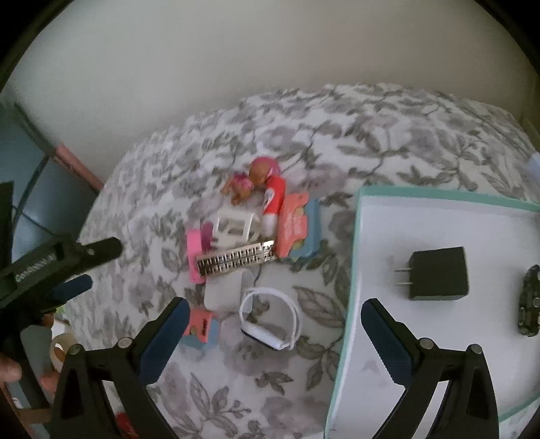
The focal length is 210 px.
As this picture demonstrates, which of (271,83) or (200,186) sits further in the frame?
(271,83)

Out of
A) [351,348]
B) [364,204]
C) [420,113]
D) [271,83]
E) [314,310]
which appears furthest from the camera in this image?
[271,83]

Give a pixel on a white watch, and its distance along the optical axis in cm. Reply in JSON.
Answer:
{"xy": [270, 317], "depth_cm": 18.9}

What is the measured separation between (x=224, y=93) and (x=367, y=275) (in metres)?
0.55

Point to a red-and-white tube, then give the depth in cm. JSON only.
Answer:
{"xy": [272, 203], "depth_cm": 22.4}

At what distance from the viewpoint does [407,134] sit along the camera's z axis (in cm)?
21.9

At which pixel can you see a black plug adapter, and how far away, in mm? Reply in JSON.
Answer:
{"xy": [439, 274], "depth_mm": 124}

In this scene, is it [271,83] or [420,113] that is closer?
[420,113]

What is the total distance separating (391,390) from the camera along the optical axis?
0.390ft

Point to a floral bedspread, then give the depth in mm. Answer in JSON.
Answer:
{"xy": [371, 135], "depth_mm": 235}

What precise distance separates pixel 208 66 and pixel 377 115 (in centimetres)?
43.5

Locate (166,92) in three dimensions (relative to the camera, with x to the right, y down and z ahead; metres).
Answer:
(-0.330, -0.450, 0.461)

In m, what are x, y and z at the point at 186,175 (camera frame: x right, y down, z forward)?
(-0.163, -0.116, 0.350)

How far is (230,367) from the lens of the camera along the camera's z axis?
0.585ft

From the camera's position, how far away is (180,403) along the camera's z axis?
0.557ft

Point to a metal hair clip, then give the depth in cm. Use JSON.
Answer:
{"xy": [236, 262], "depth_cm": 19.6}

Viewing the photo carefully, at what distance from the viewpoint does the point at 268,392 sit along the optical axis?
0.510 ft

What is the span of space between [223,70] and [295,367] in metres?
0.60

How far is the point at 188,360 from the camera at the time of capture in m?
0.19

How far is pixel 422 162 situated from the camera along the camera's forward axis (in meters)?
0.20

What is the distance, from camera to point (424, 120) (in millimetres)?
223

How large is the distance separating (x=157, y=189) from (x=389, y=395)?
0.49m
